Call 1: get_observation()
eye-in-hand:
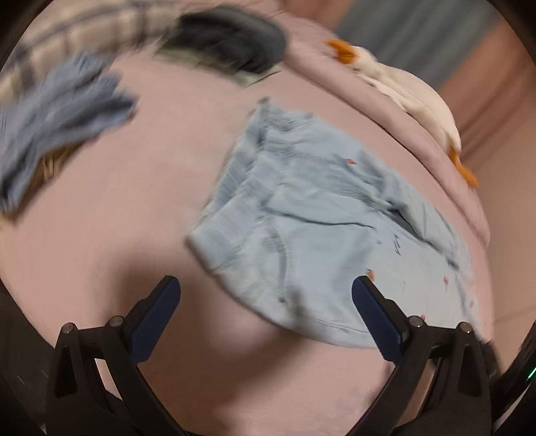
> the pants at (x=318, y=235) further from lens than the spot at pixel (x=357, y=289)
Yes.
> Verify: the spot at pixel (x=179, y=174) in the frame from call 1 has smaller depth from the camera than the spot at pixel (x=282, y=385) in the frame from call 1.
No.
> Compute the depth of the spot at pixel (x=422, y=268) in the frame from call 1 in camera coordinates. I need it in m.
0.234 meters.
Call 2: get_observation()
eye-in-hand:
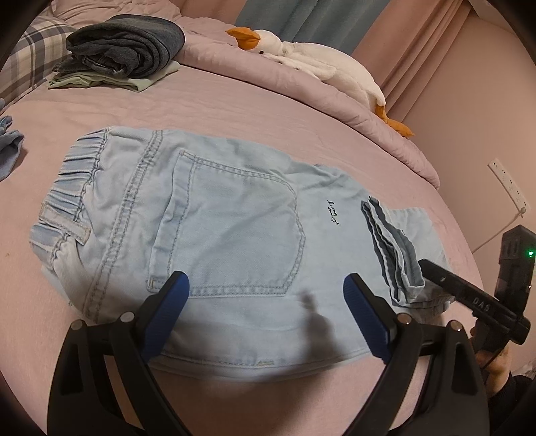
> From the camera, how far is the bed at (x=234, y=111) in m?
0.292 meters.
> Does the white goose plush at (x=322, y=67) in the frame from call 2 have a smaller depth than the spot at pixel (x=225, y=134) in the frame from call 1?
No.
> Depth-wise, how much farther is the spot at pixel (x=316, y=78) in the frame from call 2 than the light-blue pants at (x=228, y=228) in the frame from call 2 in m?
0.383 meters.
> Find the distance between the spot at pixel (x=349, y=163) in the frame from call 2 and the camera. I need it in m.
0.357 meters.
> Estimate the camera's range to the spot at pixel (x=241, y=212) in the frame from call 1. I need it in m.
0.166 meters.
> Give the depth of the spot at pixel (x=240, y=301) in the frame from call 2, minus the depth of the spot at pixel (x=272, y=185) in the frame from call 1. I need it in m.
-0.076 meters.
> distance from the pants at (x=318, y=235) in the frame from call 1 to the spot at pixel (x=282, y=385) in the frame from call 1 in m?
0.132 meters.
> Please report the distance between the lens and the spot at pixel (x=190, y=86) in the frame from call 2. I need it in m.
0.299 meters.
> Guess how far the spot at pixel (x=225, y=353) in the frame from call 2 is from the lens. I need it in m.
0.092 meters.
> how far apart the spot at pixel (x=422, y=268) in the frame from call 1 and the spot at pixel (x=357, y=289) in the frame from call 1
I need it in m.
0.228 meters.
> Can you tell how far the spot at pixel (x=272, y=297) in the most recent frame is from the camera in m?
0.128 meters.
